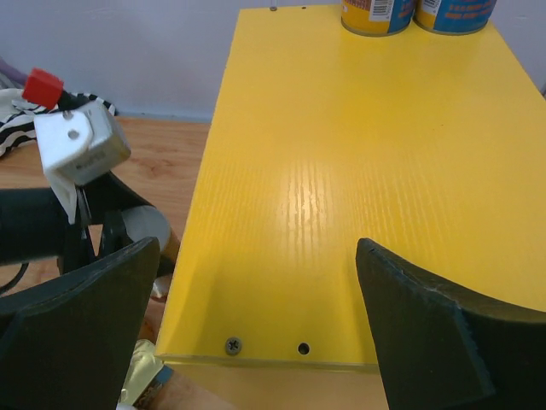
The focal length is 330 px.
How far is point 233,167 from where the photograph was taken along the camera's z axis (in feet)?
0.707

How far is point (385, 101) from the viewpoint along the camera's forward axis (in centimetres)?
24.3

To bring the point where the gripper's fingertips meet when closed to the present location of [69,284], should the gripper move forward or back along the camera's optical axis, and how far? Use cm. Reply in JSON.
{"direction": "back", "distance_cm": 5.7}

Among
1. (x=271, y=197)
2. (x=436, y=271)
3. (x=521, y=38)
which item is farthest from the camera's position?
(x=521, y=38)

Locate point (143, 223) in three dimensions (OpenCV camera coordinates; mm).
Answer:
(-125, 20, 326)

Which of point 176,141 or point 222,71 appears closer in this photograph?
point 222,71

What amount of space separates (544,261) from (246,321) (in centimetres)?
14.8

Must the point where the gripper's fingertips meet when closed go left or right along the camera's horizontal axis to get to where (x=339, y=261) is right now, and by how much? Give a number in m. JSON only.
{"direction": "right", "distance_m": 0.041}

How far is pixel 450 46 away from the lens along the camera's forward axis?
27.9 centimetres

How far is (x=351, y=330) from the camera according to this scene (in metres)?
0.149

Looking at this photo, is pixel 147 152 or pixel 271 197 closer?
pixel 271 197

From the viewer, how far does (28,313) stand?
0.070 metres

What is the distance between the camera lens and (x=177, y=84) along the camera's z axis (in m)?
0.759

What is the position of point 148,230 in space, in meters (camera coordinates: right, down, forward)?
(-0.118, 0.027, 0.322)

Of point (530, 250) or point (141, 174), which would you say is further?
point (141, 174)

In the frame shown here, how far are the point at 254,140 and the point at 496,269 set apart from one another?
6.24 inches

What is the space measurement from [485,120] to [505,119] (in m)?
0.013

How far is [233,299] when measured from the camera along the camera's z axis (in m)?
0.162

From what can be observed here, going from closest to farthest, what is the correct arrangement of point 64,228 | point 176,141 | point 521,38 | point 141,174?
point 64,228
point 521,38
point 141,174
point 176,141

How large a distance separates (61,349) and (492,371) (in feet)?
0.312

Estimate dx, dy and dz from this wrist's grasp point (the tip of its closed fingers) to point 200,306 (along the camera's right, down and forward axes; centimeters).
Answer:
(-2.8, 3.1, 1.2)

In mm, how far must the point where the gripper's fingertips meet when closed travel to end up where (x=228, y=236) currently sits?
39

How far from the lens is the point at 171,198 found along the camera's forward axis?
657 mm

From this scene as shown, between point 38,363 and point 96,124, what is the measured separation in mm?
164

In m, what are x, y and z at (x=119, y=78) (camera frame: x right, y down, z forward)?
(-0.356, -0.294, 0.778)

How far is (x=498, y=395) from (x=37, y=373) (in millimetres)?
96

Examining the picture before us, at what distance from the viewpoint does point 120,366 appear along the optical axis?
11.3 cm
